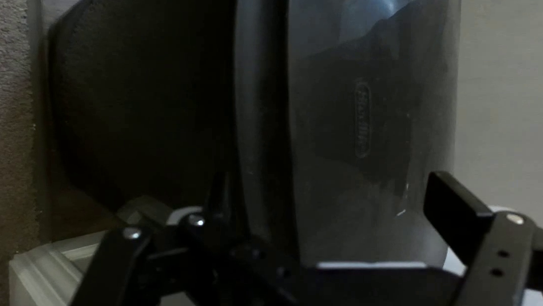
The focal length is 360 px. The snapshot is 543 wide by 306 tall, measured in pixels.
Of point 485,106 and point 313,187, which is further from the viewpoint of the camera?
point 485,106

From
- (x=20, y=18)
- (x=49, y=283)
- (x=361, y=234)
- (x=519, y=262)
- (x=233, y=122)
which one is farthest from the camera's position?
(x=20, y=18)

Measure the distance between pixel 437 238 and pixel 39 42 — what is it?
64.2cm

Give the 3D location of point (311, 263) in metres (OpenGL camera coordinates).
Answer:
(0.022, -0.061, -0.200)

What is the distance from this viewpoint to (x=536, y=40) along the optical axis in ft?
2.031

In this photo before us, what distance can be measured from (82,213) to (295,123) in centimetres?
60.6

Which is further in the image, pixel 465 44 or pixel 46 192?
pixel 465 44

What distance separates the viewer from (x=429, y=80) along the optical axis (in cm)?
26.7

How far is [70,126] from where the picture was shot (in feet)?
1.852

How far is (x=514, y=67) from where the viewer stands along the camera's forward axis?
641 mm

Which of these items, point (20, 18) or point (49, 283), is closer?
point (49, 283)

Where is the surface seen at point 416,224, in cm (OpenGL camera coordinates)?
(10.6, -5.2, -27.1)

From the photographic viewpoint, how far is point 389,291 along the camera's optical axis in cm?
8.9

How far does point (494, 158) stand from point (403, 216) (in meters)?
0.514

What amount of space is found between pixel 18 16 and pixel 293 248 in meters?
0.613

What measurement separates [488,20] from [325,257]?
25.60 inches

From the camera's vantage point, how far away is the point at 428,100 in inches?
10.59

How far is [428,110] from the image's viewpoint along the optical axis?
0.270 meters

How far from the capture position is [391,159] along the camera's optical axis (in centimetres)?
23.8

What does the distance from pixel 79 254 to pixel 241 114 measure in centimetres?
55.3

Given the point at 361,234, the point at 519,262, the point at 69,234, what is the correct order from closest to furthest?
the point at 519,262 < the point at 361,234 < the point at 69,234

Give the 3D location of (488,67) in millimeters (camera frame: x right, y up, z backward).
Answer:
(389, 154, -667)

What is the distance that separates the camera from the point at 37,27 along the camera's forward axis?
584mm
